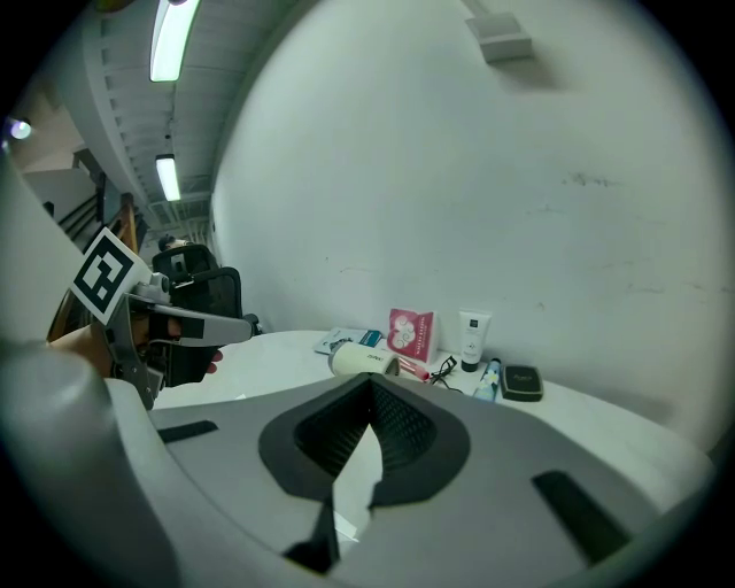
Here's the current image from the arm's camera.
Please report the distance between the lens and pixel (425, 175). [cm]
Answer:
26.2 centimeters.
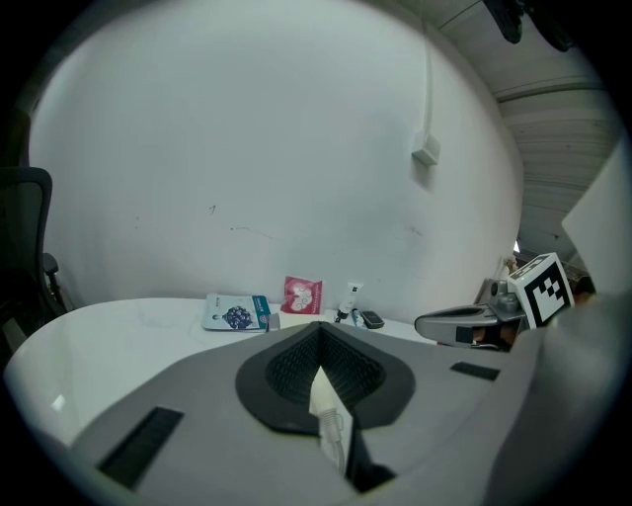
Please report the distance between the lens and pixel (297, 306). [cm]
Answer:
35.7 centimeters.
